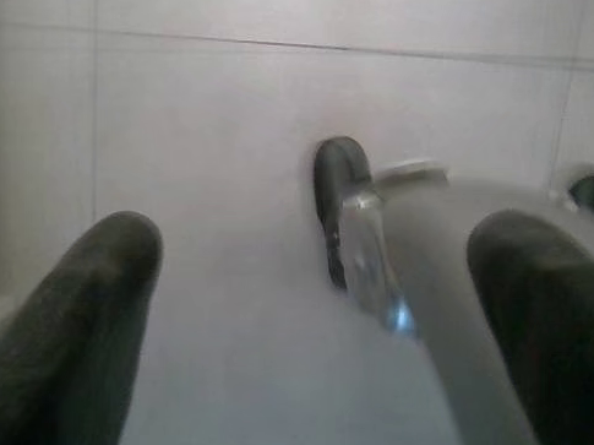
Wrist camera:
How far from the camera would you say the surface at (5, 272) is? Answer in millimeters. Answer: 653mm
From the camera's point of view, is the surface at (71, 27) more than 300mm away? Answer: Yes
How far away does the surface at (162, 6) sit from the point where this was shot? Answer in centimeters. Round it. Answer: 59cm
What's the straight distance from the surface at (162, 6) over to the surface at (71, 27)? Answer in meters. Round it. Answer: 0.11m
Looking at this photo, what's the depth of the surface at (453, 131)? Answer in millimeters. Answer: 622mm
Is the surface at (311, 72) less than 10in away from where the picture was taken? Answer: No
